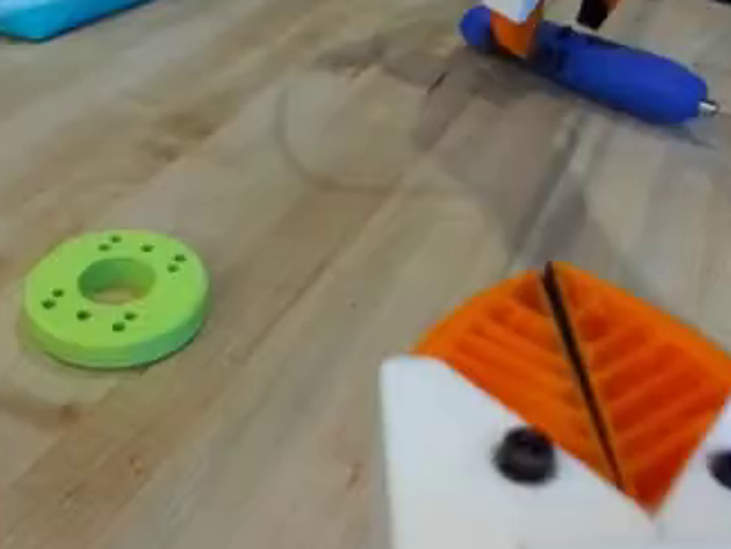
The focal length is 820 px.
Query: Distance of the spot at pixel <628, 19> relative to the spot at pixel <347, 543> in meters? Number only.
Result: 0.635
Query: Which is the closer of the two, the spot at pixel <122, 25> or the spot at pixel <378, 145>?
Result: spot at pixel <378, 145>
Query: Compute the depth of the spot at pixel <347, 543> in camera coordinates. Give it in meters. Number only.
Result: 0.324
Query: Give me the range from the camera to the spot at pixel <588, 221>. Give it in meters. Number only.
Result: 0.513
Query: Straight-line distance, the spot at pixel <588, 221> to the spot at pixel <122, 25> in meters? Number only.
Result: 0.424
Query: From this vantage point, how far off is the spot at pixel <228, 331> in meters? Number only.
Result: 0.410
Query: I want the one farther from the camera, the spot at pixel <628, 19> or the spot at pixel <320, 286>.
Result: spot at pixel <628, 19>
